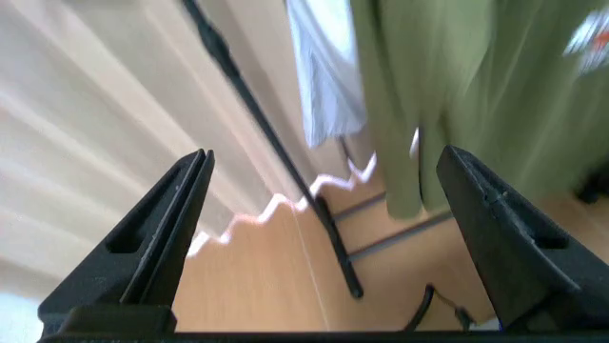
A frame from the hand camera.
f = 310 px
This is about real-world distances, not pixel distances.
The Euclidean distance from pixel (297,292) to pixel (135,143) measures seventy-five centimetres.
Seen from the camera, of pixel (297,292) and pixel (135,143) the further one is pixel (297,292).
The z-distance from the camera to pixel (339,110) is ninety-six centimetres.
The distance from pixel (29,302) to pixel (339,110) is one hundred fifty-four centimetres.
